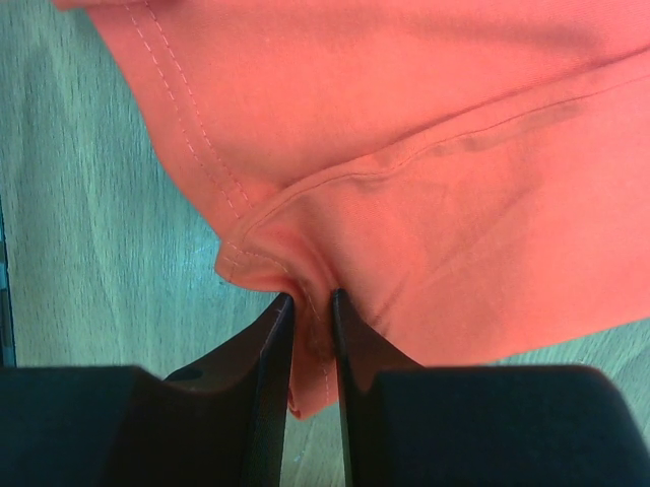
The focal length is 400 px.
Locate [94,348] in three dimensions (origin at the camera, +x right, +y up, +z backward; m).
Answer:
(-0.095, -0.042, -0.161)

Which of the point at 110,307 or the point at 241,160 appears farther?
the point at 110,307

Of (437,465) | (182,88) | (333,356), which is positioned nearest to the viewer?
(437,465)

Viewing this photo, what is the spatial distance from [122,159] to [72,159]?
17 millimetres

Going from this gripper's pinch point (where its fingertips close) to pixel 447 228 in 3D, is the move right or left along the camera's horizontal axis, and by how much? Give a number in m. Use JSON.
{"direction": "right", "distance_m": 0.048}

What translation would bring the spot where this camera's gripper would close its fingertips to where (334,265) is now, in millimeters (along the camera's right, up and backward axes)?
(8, 13, 10)

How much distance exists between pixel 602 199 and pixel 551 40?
5.6 cm

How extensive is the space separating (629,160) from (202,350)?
0.169 metres

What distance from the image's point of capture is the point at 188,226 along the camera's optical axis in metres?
0.143

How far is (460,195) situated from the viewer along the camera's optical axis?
0.135 m

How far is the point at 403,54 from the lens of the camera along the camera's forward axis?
0.395 ft

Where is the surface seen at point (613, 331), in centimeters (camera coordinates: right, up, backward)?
(11.4, -3.4, -15.6)

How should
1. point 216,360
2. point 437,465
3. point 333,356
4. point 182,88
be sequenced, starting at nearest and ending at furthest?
point 437,465 → point 216,360 → point 182,88 → point 333,356

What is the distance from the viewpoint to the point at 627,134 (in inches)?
5.04

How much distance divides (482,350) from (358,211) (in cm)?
7.6

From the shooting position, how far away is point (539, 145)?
5.10 inches

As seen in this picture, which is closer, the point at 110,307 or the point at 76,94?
the point at 76,94

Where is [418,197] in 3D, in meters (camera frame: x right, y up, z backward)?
(0.031, 0.016, -0.135)

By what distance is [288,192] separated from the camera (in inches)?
5.21

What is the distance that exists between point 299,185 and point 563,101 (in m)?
0.088

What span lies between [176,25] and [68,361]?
0.138 m

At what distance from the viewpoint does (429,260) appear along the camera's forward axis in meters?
0.143

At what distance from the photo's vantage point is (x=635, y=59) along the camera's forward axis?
0.120m

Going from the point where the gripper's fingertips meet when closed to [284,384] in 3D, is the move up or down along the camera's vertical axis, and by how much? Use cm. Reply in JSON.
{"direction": "down", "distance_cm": 2.3}

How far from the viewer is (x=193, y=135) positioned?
12.8 cm

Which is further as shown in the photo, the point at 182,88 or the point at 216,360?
the point at 182,88

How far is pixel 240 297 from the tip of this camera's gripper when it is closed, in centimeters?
2.8
